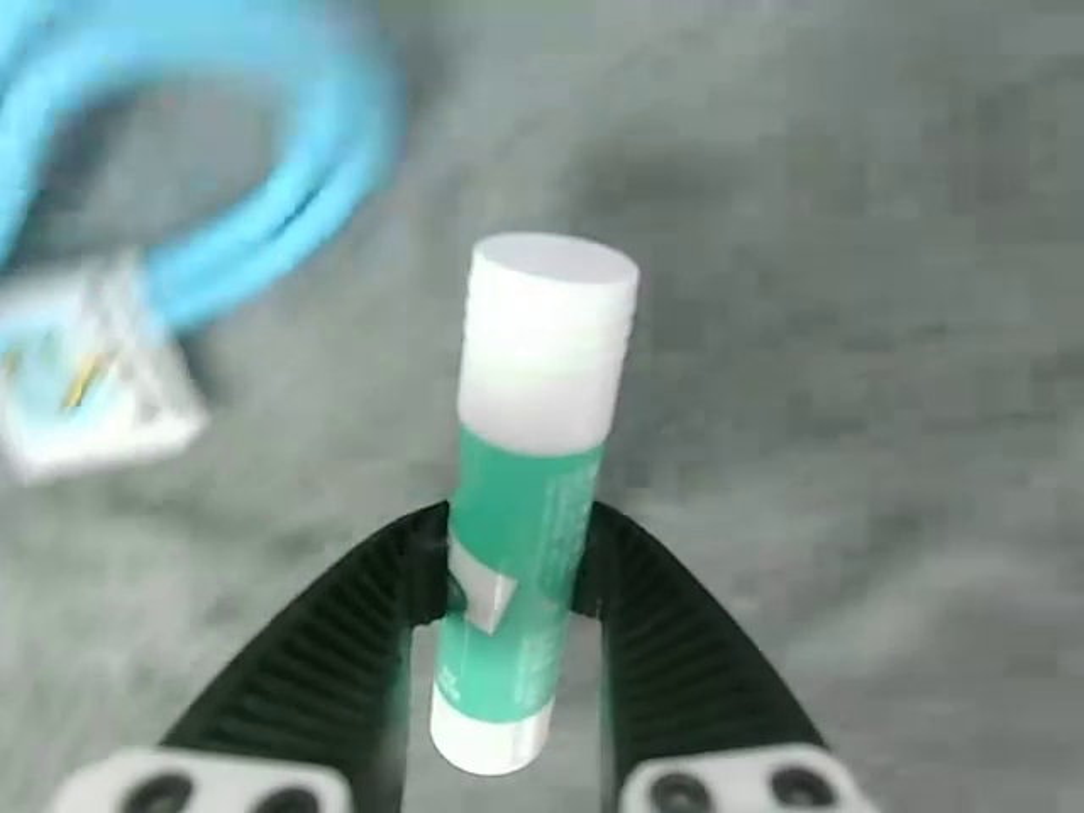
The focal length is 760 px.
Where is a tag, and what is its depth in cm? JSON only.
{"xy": [99, 393], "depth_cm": 13.1}
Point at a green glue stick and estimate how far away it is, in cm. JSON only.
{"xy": [551, 297], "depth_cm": 9.3}
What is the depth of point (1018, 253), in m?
0.123
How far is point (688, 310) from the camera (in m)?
0.128
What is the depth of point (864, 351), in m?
0.130
